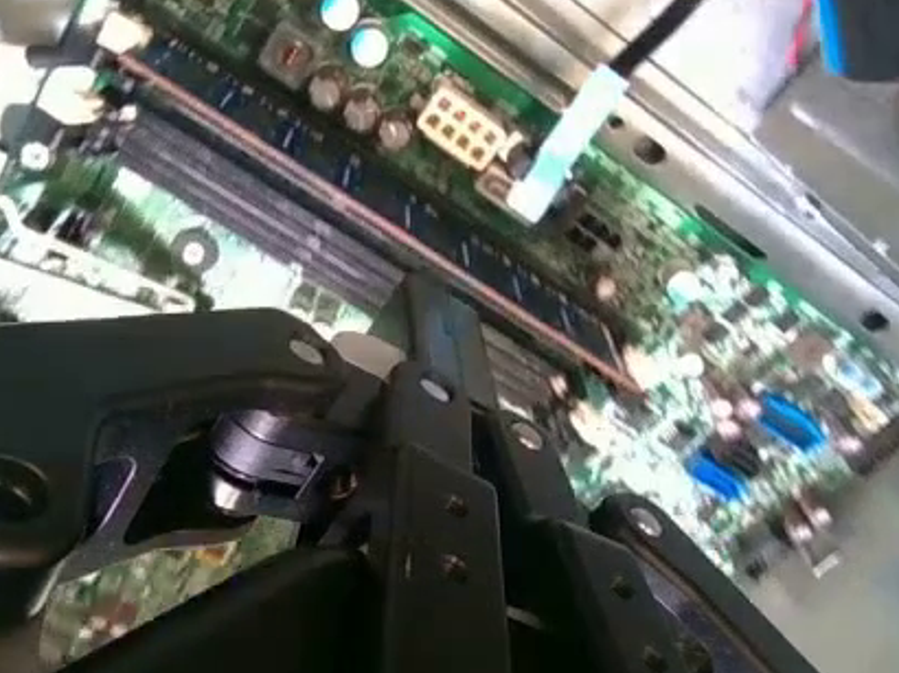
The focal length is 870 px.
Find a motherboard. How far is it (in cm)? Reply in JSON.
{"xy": [259, 132], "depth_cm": 18.0}
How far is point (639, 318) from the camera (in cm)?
22.9
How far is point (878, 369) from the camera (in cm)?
23.5
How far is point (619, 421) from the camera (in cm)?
24.6
